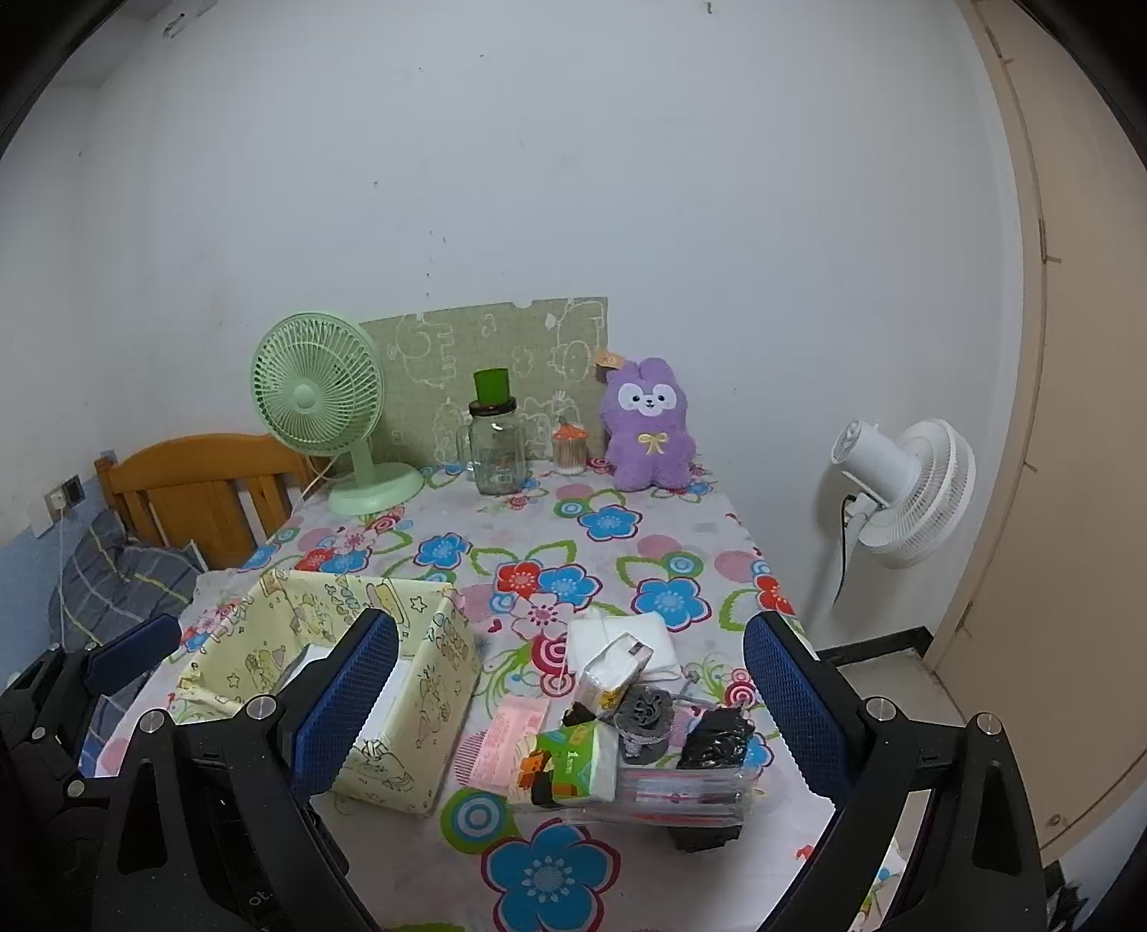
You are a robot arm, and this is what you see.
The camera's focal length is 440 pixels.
1. A speaker who always confuses left and right asks for 'the left one' of the purple plush rabbit and the white floor fan in this picture. Which do they actually want, the purple plush rabbit or the white floor fan?
The white floor fan.
2. Would you be wrong to say the pale yellow fabric storage box at x=396, y=765 is in neither the centre nor the right of the picture?
No.
3. Someone ordered these by distance from the lens, farthest first: the white floor fan, then the pink packet at x=520, y=716. Is that correct or wrong?
Correct.
4. To close the gap between the white floor fan and the pink packet at x=520, y=716 by moving only the pink packet at x=520, y=716, which way should the arm slide it in the image, left or right?
Right.
